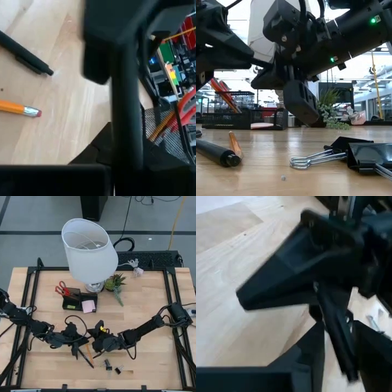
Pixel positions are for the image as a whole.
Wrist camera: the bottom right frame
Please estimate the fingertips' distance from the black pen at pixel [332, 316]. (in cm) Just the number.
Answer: 1.4
